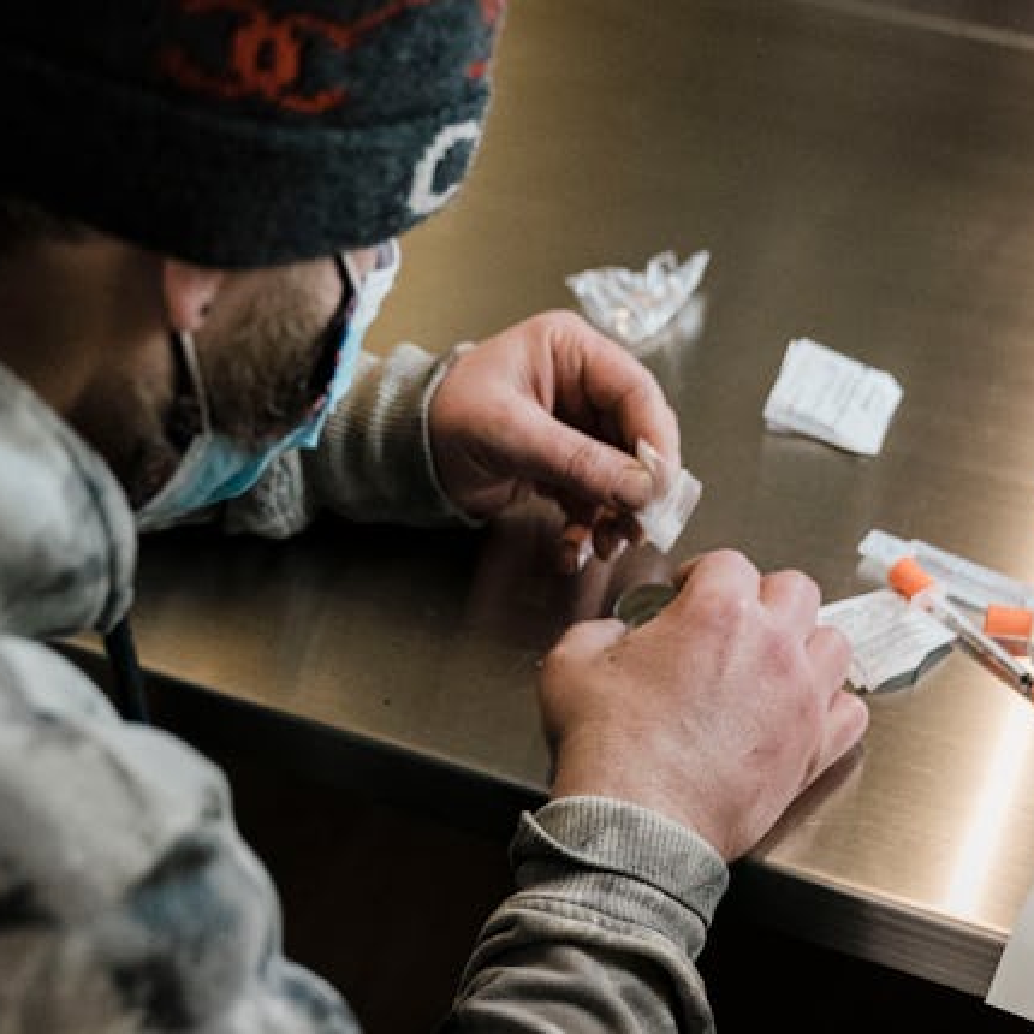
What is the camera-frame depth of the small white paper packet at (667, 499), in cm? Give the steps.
Edges: (659, 453), (655, 549)
Real span across the view ≈ 5.5 cm
Span in pixels = √((659 − 655)² + (549 − 453)²) = 96 px
Focal length ≈ 1770 px
Distance from the camera = focal length × real span / span in pixels = 1770 × 5.5 / 96 = 101.4 cm
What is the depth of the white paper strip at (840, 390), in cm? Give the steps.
Edges: (775, 377), (891, 424)
Real span across the view ≈ 7.8 cm
Span in pixels = √((891 − 775)² + (424 − 377)²) = 125 px
Distance from the camera = focal length × real span / span in pixels = 1770 × 7.8 / 125 = 110.4 cm
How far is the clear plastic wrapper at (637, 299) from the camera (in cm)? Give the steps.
Edges: (566, 288), (710, 254)
Real span across the view ≈ 9.8 cm
Span in pixels = √((710 − 566)² + (288 − 254)²) = 148 px
Distance from the camera = focal length × real span / span in pixels = 1770 × 9.8 / 148 = 117.2 cm
